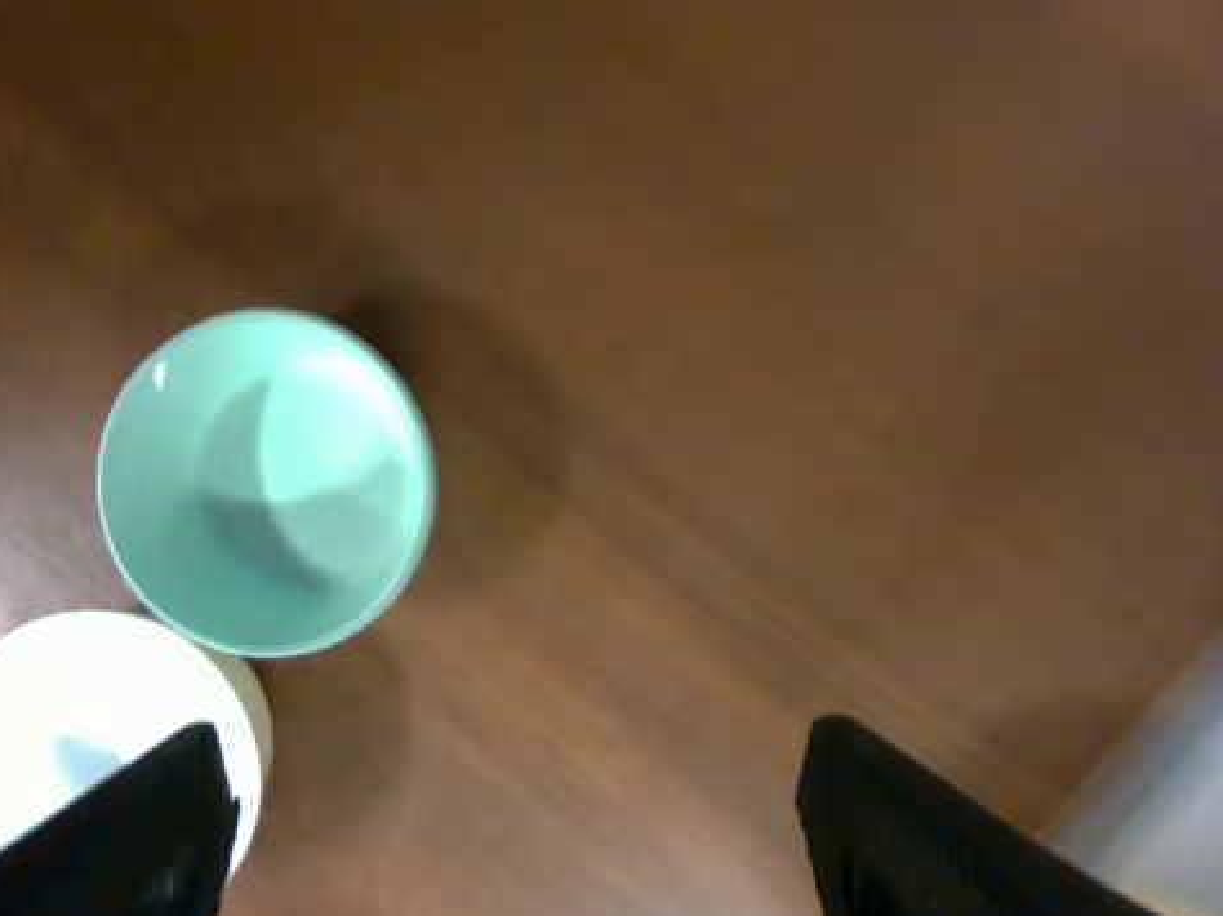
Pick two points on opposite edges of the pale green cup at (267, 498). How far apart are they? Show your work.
Physical span ≈ 12.3 cm
Endpoints: (267, 310), (267, 656)
Span in pixels = 656 − 310 = 346 px
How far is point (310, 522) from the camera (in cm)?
34.2
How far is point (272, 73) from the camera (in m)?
0.338
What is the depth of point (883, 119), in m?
0.323
